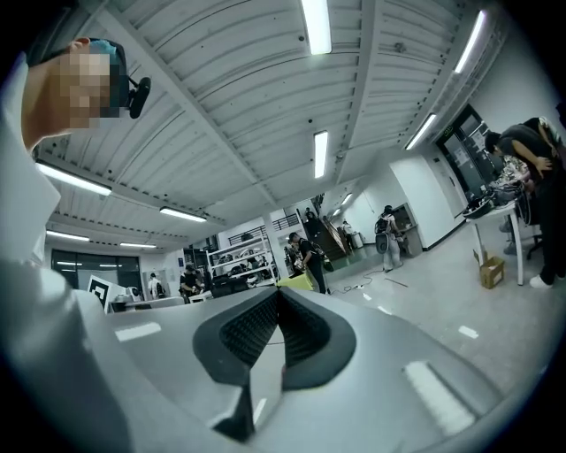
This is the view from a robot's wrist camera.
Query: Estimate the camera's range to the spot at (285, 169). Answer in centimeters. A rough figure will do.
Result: The spot at (285, 169) sits about 297 centimeters away.
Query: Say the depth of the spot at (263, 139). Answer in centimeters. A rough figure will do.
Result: 200 centimeters, roughly.
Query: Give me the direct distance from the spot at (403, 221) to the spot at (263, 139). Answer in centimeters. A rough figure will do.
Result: Just about 396 centimeters.
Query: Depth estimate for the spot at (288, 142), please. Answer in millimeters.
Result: About 2212 millimeters from the camera.
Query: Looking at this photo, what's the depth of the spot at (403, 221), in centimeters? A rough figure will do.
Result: Depth: 289 centimeters.
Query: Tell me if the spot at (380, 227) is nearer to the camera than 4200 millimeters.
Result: yes
